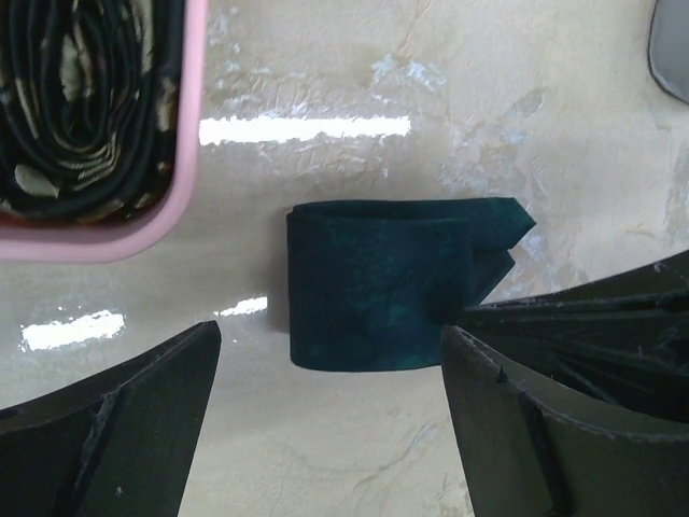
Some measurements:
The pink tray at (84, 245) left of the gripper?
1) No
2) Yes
2) Yes
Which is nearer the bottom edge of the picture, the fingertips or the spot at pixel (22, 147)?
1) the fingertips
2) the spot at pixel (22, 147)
1) the fingertips
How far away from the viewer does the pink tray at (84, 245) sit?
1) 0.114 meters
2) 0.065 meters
1) 0.114 meters
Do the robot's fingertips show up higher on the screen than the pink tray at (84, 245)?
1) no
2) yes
1) no
